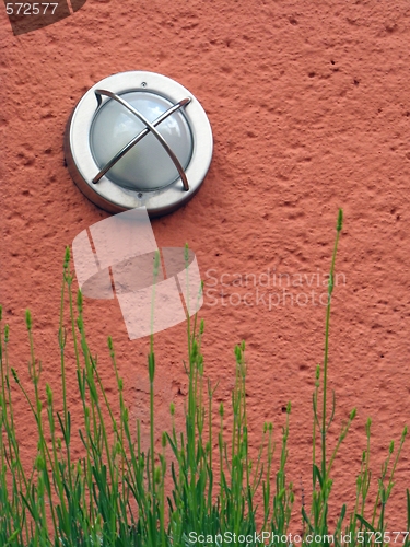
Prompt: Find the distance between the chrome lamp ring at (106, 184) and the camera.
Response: about 169.1 cm

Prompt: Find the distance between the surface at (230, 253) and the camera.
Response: about 173.9 cm

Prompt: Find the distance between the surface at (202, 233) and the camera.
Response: about 173.6 cm

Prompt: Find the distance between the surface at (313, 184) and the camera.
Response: about 176.4 cm

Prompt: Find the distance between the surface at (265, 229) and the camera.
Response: about 174.8 cm

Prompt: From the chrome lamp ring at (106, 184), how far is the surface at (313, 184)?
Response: about 30.9 cm

